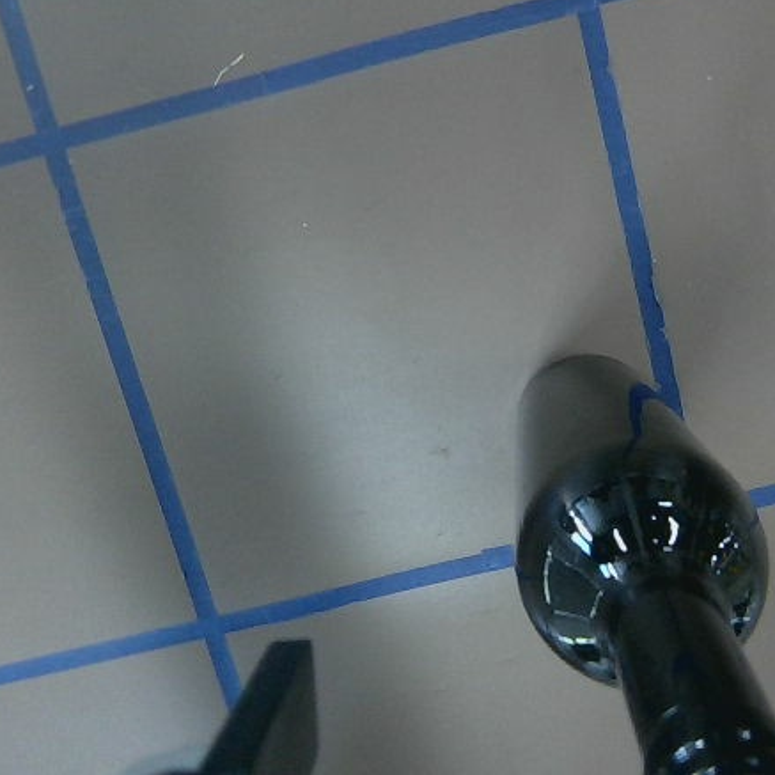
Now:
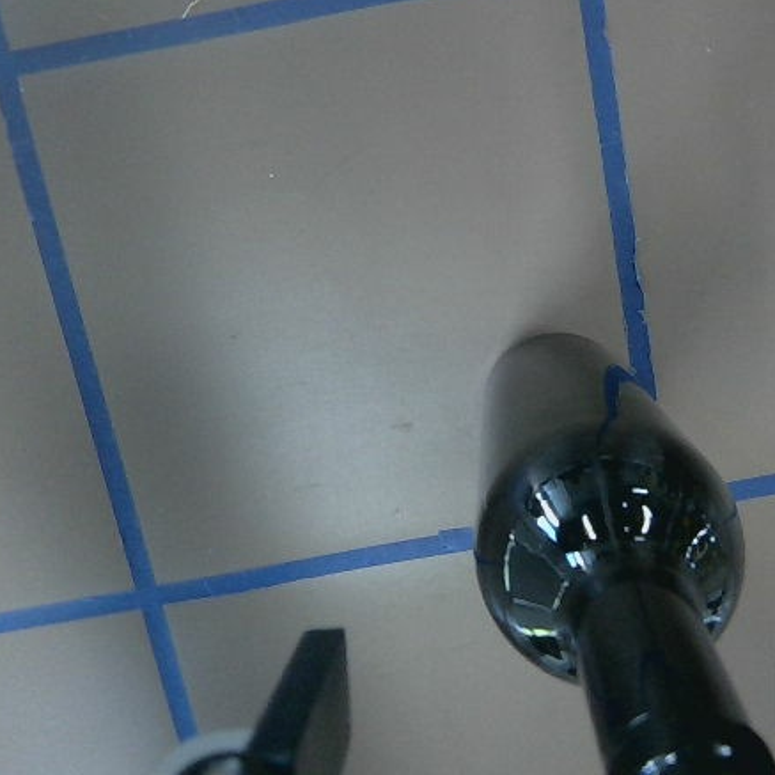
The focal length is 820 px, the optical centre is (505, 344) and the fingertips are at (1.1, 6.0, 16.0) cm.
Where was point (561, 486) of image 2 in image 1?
[592, 503]
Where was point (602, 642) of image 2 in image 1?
[636, 647]
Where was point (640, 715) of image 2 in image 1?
[671, 707]
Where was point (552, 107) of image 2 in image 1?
[564, 142]
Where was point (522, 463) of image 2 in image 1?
[554, 483]
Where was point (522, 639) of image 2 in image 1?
[564, 648]
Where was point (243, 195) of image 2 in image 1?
[280, 245]
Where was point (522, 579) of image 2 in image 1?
[560, 591]
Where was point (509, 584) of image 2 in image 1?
[549, 597]
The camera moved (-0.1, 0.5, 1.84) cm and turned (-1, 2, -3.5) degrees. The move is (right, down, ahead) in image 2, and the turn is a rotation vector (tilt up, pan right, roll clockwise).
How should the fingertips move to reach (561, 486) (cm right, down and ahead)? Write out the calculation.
In image 1: (592, 503)
Lens distortion: small
Without the rotation = (592, 503) rotated by (1, -2, 3.5) degrees = (554, 492)
Shift in x = 554 − 561 = -7 px, too small to triangulate
Depth by eye ≈ 20.2 cm
Right of the camera = (x − centre x) × depth ÷ focal length = (561 − 505) × 20.2 ÷ 820 = 1.4 cm
Down from the camera = (y − centre y) × depth ÷ focal length = (486 − 344) × 20.2 ÷ 820 = 3.5 cm
Offset = (right, down, depth) − fingertips = (1.4, 3.5, 20.2) − (1.1, 6.0, 16.0) = (0.3, -2.5, 4.2) cm
If I closed now, would that point be between the fingertips? no
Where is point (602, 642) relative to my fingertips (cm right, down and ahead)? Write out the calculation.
In image 1: (636, 647)
Lens distortion: small
Without the rotation = (636, 647) rotated by (1, -2, 3.5) degrees = (588, 636)
Shift in x = 588 − 602 = -14 px
Pixels from centre = 588 − 505 = 83 px
Depth = (focal length × move right − pixels from centre × move ahead) ÷ shift = (820 × (-0.1) − 83 × 1.84) ÷ (-14) = (-82 − 152.72) ÷ (-14) = -234.72 ÷ (-14) = 16.8 cm
Right of the camera = (x − centre x) × depth ÷ focal length = (602 − 505) × 16.8 ÷ 820 = 2.0 cm
Down from the camera = (y − centre y) × depth ÷ focal length = (642 − 344) × 16.8 ÷ 820 = 6.1 cm
Offset = (right, down, depth) − fingertips = (2.0, 6.1, 16.8) − (1.1, 6.0, 16.0) = (0.9, 0.1, 0.8) cm
If I closed now, would that point be between the fingertips? maybe
